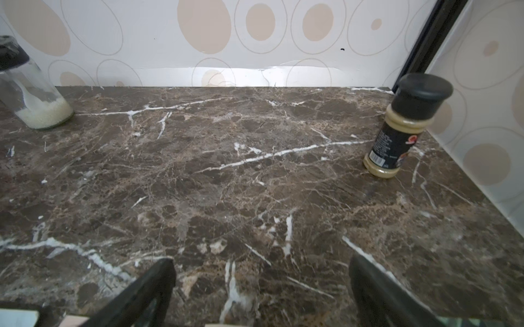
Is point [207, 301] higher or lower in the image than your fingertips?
lower
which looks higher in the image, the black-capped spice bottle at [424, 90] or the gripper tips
the black-capped spice bottle at [424, 90]
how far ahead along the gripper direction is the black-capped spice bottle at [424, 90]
0.106 meters
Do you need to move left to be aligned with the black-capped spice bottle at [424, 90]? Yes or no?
no
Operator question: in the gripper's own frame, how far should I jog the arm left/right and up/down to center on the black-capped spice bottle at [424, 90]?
right: 0.140 meters; up: 0.069 meters
